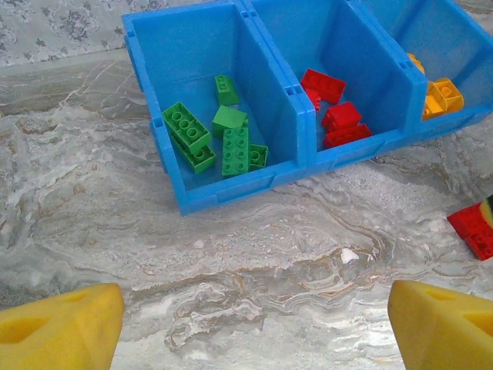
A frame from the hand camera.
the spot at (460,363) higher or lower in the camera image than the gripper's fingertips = lower
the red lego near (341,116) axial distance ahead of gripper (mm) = 353
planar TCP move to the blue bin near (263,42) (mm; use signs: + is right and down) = (10, -70)
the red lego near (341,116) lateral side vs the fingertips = right
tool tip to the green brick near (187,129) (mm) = 308
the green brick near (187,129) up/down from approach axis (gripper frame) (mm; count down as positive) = 26
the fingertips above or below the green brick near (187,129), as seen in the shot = below
